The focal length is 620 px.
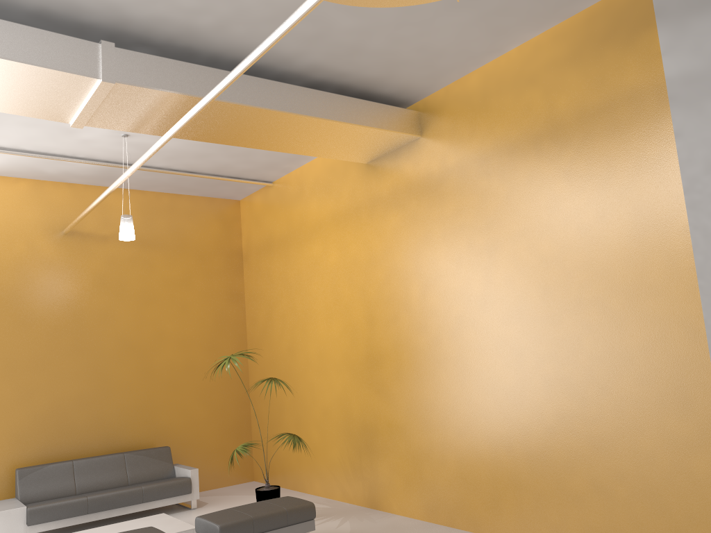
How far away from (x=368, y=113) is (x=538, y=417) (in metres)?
3.37

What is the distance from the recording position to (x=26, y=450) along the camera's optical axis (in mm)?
7804

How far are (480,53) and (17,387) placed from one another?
6859mm

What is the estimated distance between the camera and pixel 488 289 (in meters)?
5.91

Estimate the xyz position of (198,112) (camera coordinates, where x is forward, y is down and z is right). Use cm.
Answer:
(484, -121, -124)

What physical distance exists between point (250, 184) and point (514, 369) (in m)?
5.31

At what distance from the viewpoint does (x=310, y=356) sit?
331 inches

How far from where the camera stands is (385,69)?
5.96 metres

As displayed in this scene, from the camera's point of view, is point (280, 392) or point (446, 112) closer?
point (446, 112)

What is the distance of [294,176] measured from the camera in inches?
348

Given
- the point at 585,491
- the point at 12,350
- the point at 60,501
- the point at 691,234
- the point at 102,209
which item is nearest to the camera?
the point at 691,234

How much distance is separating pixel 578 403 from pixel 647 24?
3045 millimetres

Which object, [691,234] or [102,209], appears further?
[102,209]

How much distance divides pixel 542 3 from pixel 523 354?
118 inches

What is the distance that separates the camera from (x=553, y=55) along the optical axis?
541 centimetres

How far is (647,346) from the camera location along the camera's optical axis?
4658 mm

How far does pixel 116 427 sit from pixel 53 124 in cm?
418

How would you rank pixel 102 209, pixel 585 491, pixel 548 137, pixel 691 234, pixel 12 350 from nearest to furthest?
pixel 691 234 → pixel 585 491 → pixel 548 137 → pixel 12 350 → pixel 102 209

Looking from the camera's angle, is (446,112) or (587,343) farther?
(446,112)

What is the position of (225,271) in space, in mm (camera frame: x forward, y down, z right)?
(9852, 83, -2083)

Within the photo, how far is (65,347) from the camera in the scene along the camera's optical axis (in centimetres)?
828

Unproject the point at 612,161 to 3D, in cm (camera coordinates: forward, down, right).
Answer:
(493, -84, 205)

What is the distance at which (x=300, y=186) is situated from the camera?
8720 mm
